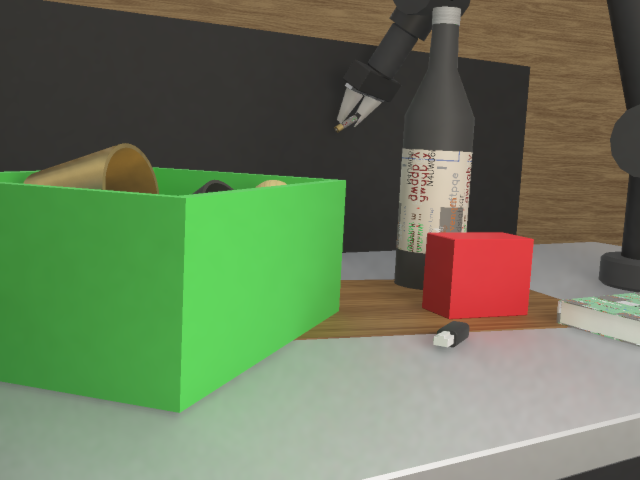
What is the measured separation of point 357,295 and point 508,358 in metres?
0.23

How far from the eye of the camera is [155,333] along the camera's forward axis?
0.43 m

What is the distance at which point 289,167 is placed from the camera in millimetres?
1262

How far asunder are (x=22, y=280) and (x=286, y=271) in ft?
0.63

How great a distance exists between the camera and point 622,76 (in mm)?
931

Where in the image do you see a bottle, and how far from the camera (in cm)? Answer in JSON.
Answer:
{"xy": [434, 154], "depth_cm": 82.3}

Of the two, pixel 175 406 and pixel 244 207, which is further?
pixel 244 207

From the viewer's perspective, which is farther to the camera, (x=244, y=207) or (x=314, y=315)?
(x=314, y=315)

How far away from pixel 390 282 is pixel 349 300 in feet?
0.40

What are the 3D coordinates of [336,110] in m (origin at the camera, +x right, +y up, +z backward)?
(0.027, 0.215, -1.296)

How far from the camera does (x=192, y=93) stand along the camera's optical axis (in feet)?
3.79

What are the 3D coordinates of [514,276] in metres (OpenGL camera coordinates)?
(0.181, -0.034, -0.727)

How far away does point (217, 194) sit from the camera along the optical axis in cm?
45.7

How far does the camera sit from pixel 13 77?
1.02 meters

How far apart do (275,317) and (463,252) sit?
0.22 metres

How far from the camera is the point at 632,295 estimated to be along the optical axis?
29.63 inches

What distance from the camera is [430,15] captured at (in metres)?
1.20

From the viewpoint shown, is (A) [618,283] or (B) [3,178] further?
(A) [618,283]
